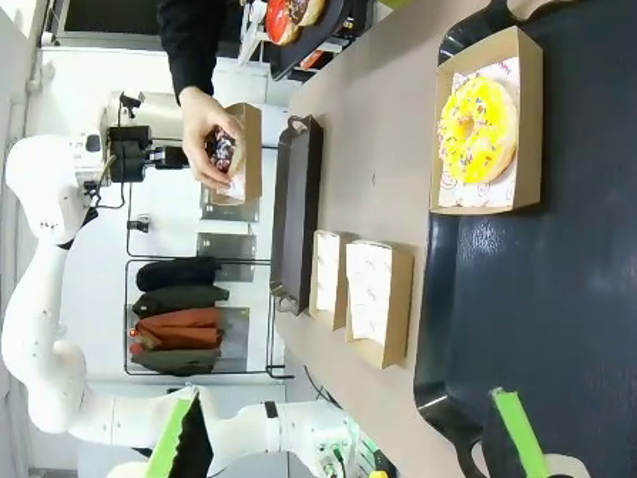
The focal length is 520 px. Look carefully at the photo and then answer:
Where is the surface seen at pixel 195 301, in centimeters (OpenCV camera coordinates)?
(-97.9, 49.4, 402.4)

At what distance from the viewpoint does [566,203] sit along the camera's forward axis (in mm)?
347

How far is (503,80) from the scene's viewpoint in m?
0.377

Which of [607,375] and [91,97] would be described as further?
[91,97]

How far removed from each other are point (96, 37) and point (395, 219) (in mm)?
4195

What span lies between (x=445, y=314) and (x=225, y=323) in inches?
157.73

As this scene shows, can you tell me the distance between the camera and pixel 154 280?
396.5 centimetres

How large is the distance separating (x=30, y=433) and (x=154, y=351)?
141.8cm

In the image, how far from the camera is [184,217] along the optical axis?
4.186 meters

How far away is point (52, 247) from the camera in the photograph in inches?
34.12

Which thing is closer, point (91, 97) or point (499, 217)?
point (499, 217)

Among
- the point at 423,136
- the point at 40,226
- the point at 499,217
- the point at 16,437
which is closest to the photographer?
the point at 499,217

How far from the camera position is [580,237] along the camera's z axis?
0.330m

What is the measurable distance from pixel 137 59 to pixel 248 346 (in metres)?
2.635

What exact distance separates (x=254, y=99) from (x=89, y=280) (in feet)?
6.650

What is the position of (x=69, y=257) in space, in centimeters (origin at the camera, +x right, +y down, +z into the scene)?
(-204.1, 13.4, 389.8)

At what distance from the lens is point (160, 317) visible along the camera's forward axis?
3.898m

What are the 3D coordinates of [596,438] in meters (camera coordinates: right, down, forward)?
(0.187, 0.133, 0.295)

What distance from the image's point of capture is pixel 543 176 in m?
0.372

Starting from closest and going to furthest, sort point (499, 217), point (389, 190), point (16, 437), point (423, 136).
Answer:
point (499, 217) < point (423, 136) < point (389, 190) < point (16, 437)

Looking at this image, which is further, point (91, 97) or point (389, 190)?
point (91, 97)

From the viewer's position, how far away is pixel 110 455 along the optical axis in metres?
3.964

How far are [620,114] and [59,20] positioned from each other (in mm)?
4636
